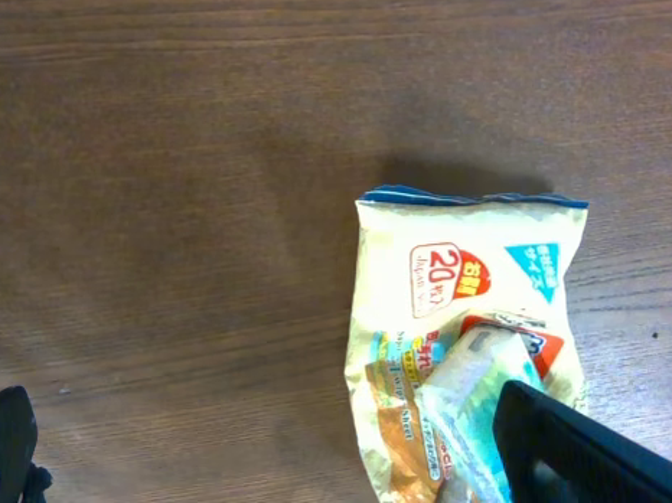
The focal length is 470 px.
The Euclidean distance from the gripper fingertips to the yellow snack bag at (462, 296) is 14.7 centimetres.
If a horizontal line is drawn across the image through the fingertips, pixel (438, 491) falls below it.
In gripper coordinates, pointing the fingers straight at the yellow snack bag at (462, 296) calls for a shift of 8.9 centimetres right and 4.2 centimetres down.
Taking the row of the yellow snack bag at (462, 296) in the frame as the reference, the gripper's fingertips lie below it.
